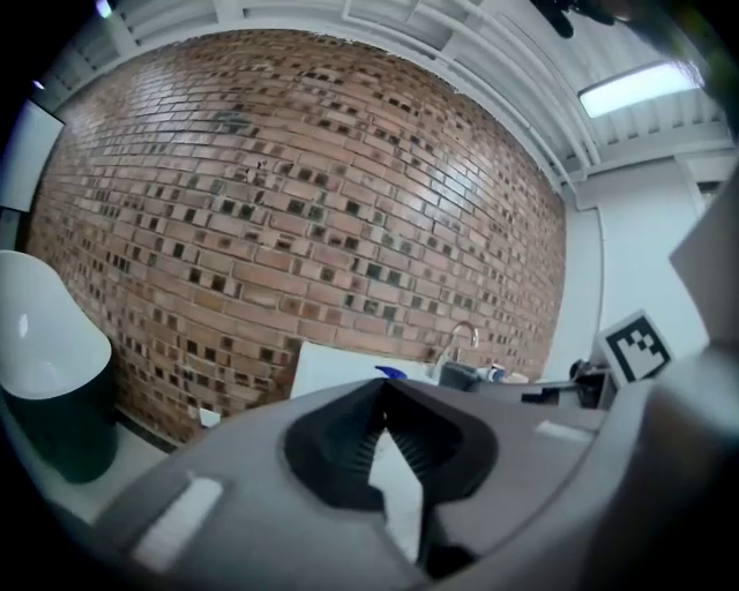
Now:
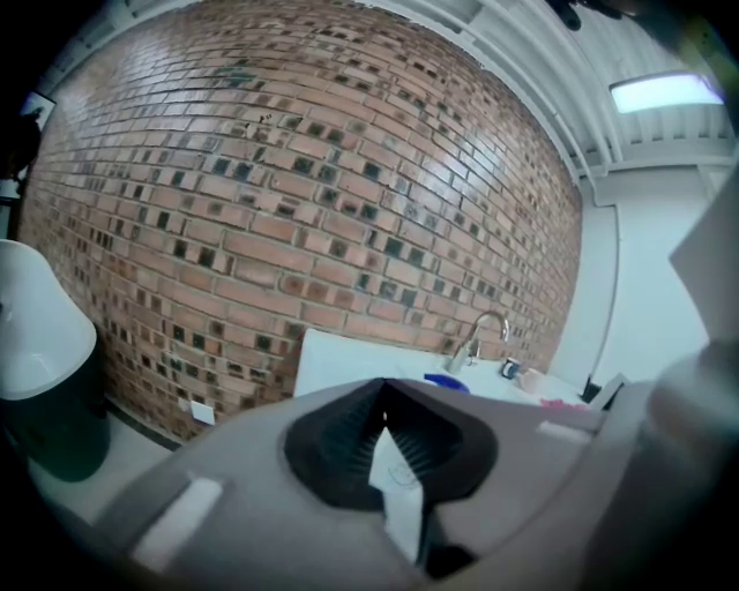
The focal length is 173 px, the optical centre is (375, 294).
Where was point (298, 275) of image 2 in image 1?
[295, 297]
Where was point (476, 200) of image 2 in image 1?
[448, 223]
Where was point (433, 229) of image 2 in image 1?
[408, 253]
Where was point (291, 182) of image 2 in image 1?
[287, 221]
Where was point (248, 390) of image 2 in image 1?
[253, 397]
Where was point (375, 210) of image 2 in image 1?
[357, 241]
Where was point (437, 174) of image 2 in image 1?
[410, 205]
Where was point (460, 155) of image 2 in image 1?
[431, 184]
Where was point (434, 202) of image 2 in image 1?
[408, 230]
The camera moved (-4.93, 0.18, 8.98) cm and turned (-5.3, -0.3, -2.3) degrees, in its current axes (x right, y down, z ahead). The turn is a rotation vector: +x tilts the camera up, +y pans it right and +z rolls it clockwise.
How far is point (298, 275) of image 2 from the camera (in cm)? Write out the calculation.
Same point in image 1: (295, 297)
Lens distortion: small
Corrected for the turn = (295, 297) rotated by (5.3, 0.3, 2.3) degrees = (296, 278)
Shift in y = 278 − 275 = 3 px, too small to triangulate
Estimated depth ≈ 41.4 cm
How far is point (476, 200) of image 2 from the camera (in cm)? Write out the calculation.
Same point in image 1: (448, 223)
Lens distortion: too large to triangulate
Estimated depth ≈ 52.6 cm
